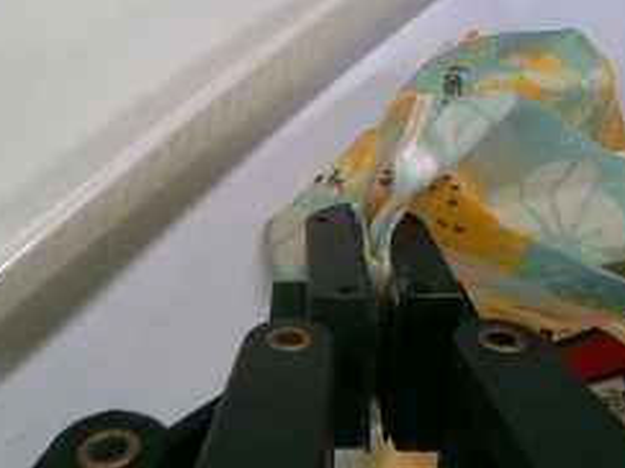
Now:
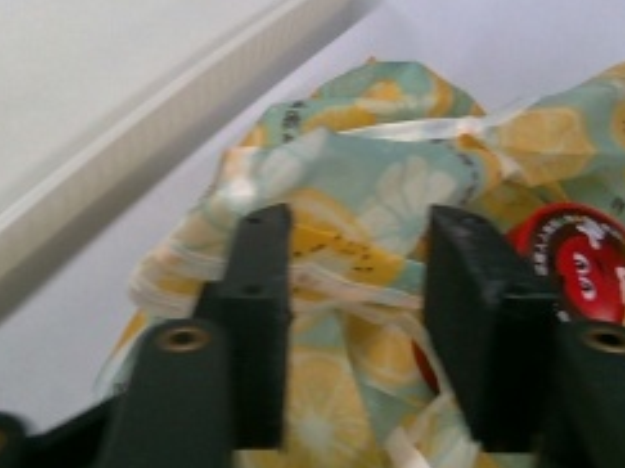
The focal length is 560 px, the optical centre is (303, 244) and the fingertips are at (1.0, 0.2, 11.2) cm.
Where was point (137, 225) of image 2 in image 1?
[211, 222]
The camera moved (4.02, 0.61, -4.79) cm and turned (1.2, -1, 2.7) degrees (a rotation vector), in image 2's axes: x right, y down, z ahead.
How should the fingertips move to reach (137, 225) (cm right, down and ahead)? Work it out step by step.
In image 1: (211, 222)
Lens distortion: small
With the camera's turn undone = (211, 222) rotated by (-1.2, 1, -2.7) degrees = (220, 238)
Disparity in x = 220 − 137 = 83 px
Pixels from centre = 220 − 303 = -83 px
Depth = (focal length × move right − pixels from centre × move ahead) ÷ disparity = (560 × 4.02 − (-83) × (-4.79)) ÷ 83 = (2251.2 − 397.57) ÷ 83 = 1853.63 ÷ 83 = 22.3 cm
Right of the camera = (x − centre x) × depth ÷ focal length = (137 − 303) × 22.3 ÷ 560 = -6.6 cm
Down from the camera = (y − centre y) × depth ÷ focal length = (225 − 244) × 22.3 ÷ 560 = -0.8 cm
From the fingertips = (right, down, depth) − fingertips = (-6.6, -0.8, 22.3) − (1.0, 0.2, 11.2) = (-7.6, -1.0, 11.1) cm
Would closing now pinch that exact spot? no
